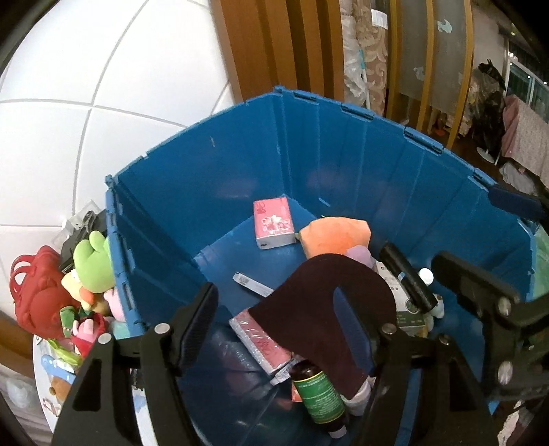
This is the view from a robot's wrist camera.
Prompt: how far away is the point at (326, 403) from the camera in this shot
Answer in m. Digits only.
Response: 0.203

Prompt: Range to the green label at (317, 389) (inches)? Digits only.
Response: 8.4

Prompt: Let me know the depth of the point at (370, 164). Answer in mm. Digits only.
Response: 317

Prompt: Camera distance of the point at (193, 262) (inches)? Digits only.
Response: 19.0

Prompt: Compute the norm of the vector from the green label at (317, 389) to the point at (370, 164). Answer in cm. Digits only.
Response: 35.1

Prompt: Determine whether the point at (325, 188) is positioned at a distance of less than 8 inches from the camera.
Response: no

